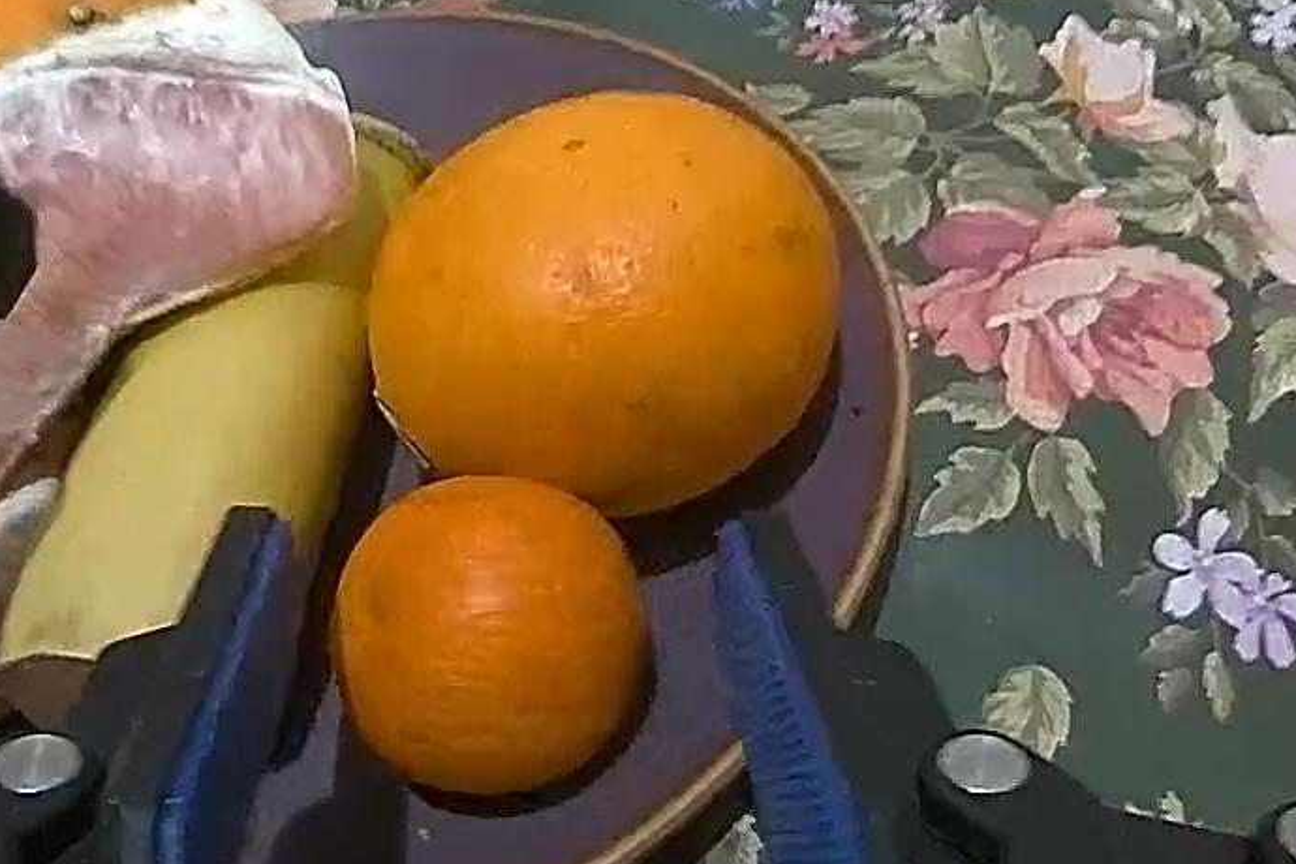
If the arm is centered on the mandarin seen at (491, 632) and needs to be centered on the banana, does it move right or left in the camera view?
left
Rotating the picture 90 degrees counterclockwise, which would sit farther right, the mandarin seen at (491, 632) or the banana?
the mandarin
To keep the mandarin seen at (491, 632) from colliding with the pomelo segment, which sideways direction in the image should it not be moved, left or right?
left
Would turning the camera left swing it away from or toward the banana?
toward
